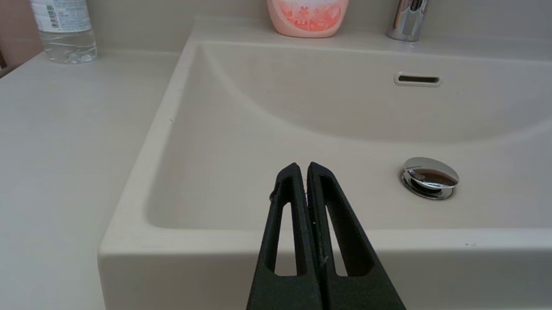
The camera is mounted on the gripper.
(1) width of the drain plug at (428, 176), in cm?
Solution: I'd estimate 6 centimetres.
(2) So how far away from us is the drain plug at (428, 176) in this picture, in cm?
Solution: Somewhere near 40 centimetres.
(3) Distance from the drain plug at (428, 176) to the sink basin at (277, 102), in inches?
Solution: Roughly 8 inches in a straight line.
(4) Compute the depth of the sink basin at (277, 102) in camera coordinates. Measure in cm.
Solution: The depth is 44 centimetres.
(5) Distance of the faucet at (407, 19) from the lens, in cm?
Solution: It's 46 centimetres away.
